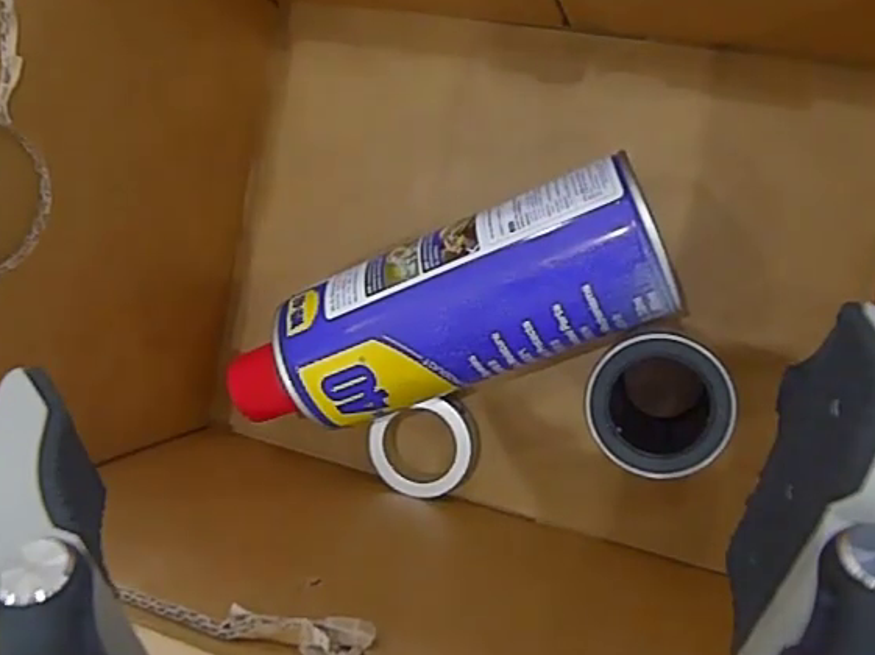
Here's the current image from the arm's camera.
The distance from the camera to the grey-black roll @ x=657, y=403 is 28.3 cm.
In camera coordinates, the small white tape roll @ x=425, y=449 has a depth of 35.6 cm.
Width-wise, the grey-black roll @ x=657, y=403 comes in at 5.2 cm.
